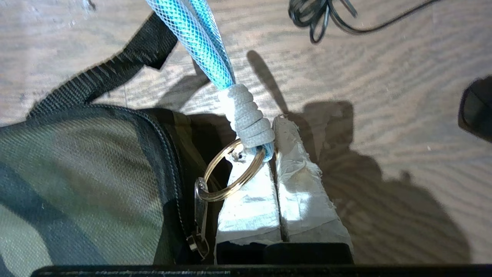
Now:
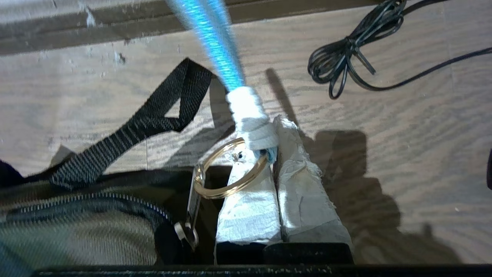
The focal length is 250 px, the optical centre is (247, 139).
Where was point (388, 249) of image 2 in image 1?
[364, 188]
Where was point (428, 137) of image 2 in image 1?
[406, 80]
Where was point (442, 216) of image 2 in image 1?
[416, 156]
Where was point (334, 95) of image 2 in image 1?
[315, 40]
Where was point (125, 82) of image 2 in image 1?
[98, 32]
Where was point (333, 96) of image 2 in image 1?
[315, 40]
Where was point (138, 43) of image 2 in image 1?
out of view
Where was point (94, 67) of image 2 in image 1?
[61, 16]
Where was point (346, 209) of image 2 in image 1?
[326, 153]
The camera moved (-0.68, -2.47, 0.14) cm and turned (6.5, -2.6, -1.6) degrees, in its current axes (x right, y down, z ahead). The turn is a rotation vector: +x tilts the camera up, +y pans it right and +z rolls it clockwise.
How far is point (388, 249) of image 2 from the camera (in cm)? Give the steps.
Same point in image 1: (364, 188)
Lens distortion: small
Corrected for the turn = (364, 188) rotated by (-6.5, 2.6, 1.6) degrees = (380, 223)
Shift in y = 223 - 249 = -26 px
Pixels from centre = 223 - 139 = 84 px
Depth = (focal length * move down - pixels from centre * move ahead) / shift = (250 * (-2.47) - 84 * 0.14) / (-26) = (-617.5 - 11.76) / (-26) = -629.26 / (-26) = 24.2 cm
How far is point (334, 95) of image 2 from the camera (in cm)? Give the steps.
Same point in image 1: (315, 40)
Lens distortion: small
Corrected for the turn = (315, 40) rotated by (-6.5, 2.6, 1.6) degrees = (327, 72)
Shift in y = 72 - 95 = -23 px
Pixels from centre = 72 - 139 = -67 px
Depth = (focal length * move down - pixels from centre * move ahead) / shift = (250 * (-2.47) - (-67) * 0.14) / (-23) = (-617.5 - (-9.38)) / (-23) = -608.12 / (-23) = 26.4 cm
